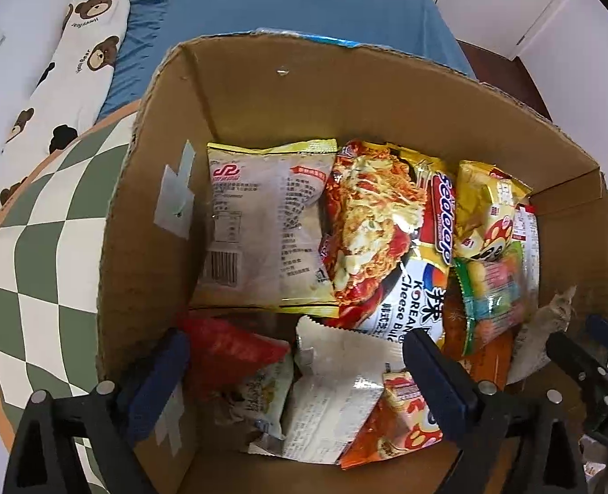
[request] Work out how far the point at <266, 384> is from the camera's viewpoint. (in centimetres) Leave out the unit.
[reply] 13.4
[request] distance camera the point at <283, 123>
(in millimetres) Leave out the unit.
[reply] 152
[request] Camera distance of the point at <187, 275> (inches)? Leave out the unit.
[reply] 5.8
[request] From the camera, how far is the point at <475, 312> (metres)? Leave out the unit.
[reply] 0.157
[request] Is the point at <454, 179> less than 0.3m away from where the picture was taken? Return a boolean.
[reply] True
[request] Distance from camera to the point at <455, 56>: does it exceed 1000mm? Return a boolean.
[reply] False
